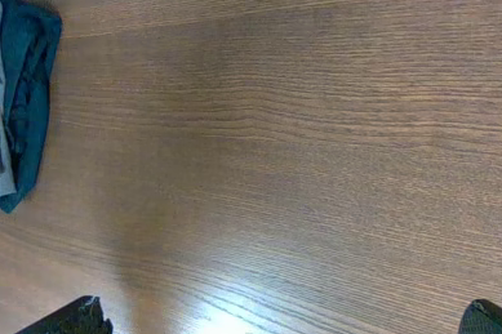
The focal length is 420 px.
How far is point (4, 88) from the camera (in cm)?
49.1
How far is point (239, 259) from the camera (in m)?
0.37
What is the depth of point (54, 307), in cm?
54.1
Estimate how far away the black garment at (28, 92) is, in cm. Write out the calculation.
Physical span ≈ 22.9 cm
Endpoints: (26, 4), (32, 189)
Apparent span = sqrt((32 - 26)^2 + (189 - 4)^2) = 185 px
Distance = focal length * physical span / apparent span = 420 * 22.9 / 185 = 52.0 cm
